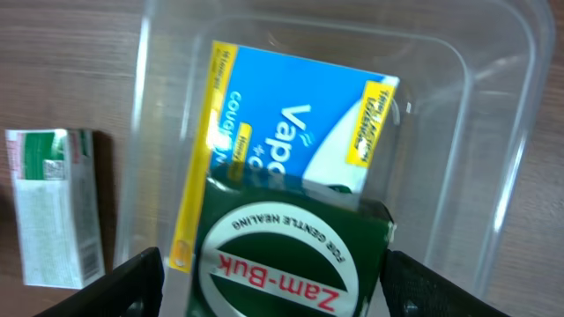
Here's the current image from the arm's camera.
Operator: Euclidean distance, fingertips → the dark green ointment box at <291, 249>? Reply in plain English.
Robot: 0.6 cm in a straight line.
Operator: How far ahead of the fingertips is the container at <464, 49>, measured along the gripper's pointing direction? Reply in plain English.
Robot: 11.9 cm along the approach axis.
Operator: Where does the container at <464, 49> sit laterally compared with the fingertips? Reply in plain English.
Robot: Looks like 11.5 cm to the right.
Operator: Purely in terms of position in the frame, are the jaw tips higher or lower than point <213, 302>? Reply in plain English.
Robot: In the frame, the jaw tips appear higher than point <213, 302>.
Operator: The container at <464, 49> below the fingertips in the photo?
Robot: No.
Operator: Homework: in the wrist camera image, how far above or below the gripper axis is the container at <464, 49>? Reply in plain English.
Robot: A correction of 5.9 cm up.
